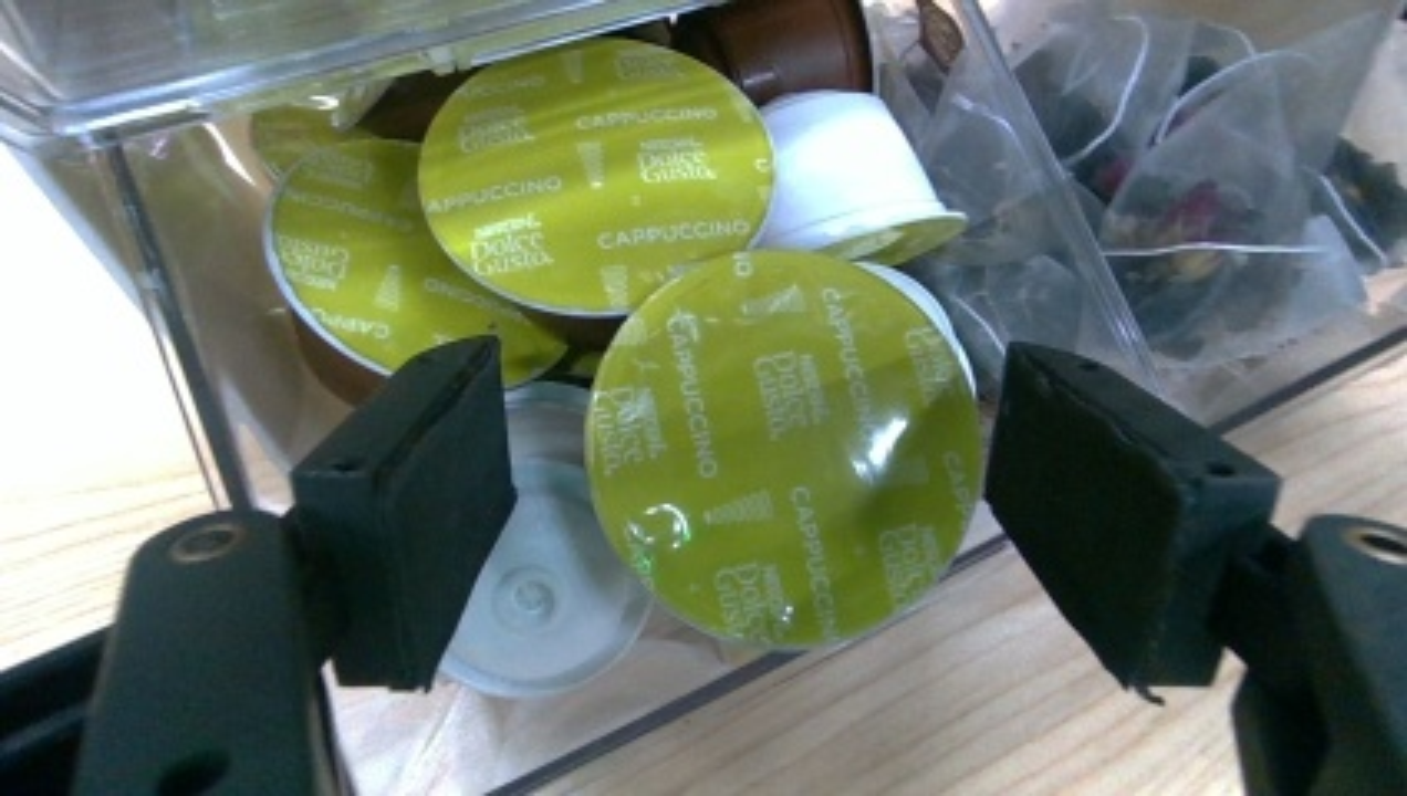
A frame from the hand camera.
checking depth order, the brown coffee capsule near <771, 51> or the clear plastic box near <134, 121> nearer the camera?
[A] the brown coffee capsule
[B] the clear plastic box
B
